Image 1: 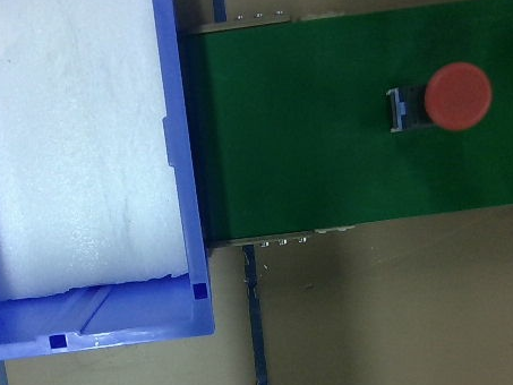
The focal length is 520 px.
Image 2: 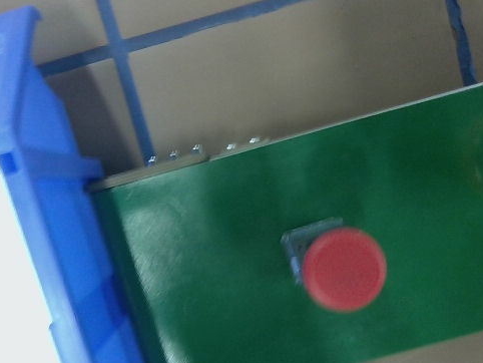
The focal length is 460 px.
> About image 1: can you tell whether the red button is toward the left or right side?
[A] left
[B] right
B
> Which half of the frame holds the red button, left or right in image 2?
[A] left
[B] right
B
